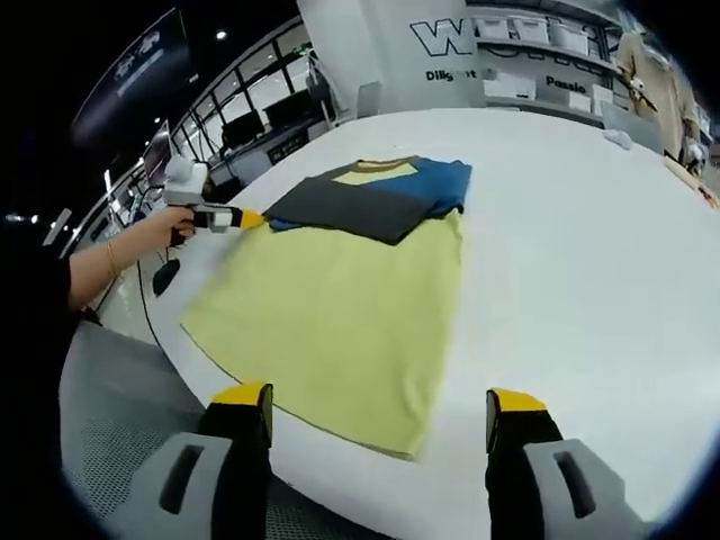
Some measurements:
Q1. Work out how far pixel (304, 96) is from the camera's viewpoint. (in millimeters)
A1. 2370 millimeters

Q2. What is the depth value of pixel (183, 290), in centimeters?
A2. 33.6 centimeters

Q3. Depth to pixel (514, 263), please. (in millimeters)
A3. 191 millimeters

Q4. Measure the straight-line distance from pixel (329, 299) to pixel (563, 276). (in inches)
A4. 8.7 inches

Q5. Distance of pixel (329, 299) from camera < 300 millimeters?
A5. Yes

